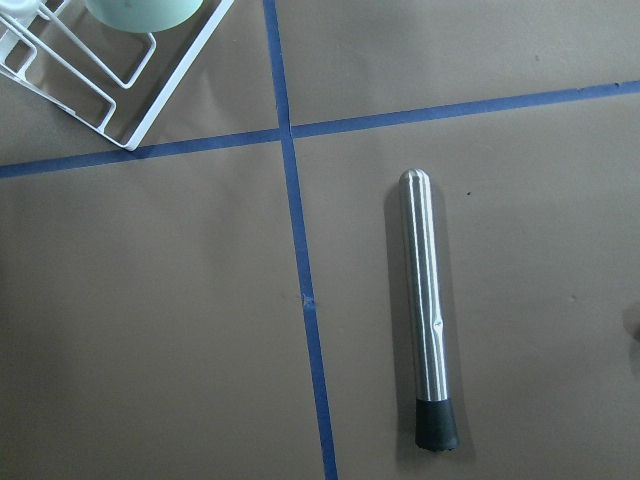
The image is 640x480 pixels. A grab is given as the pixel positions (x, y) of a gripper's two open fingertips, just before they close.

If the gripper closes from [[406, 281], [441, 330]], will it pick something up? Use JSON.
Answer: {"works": false, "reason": "too_narrow"}

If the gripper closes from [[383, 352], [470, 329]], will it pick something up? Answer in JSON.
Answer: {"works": true}

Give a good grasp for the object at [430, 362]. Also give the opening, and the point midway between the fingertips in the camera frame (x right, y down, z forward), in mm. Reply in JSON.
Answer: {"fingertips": [[395, 307], [452, 304]], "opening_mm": 45, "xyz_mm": [80, 49, 361]}

